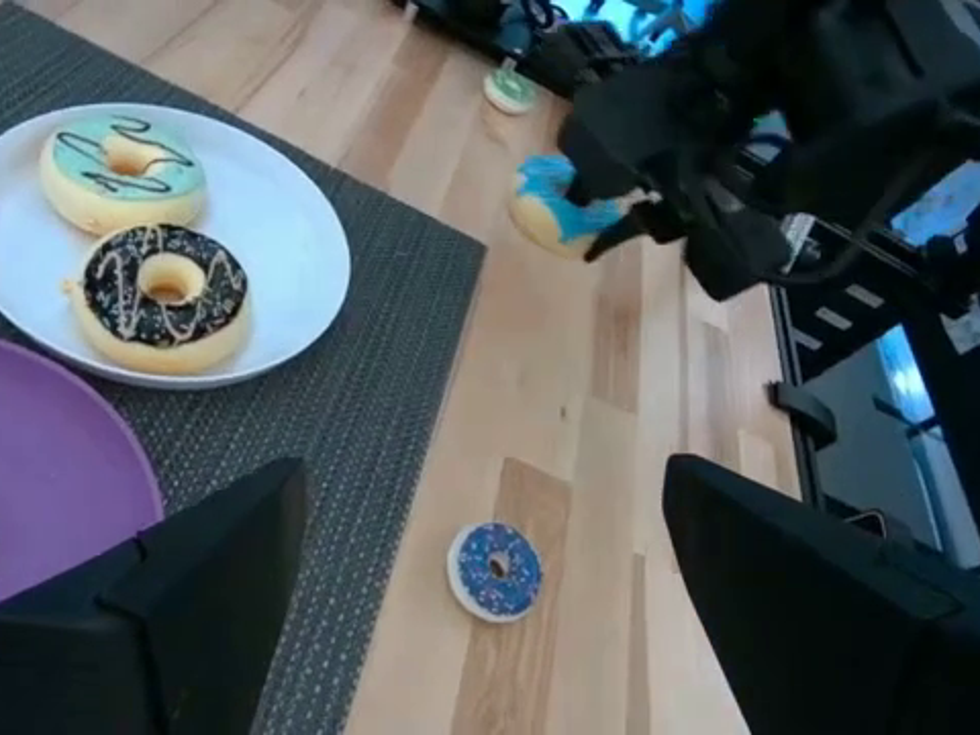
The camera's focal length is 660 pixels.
> Would shifting the small blue sprinkled donut near (493, 564) a little to the left in the picture bring it closer to the small pale donut near (121, 170) there?
yes
> After turning the picture upside down, would the small pale donut near (121, 170) end up nearer the top edge than the small blue sprinkled donut near (493, 564)?
no
> With y measured upward from the image's bottom edge, which of the small pale donut near (121, 170) or the small blue sprinkled donut near (493, 564) comes first when sorting by y ascending?
the small blue sprinkled donut
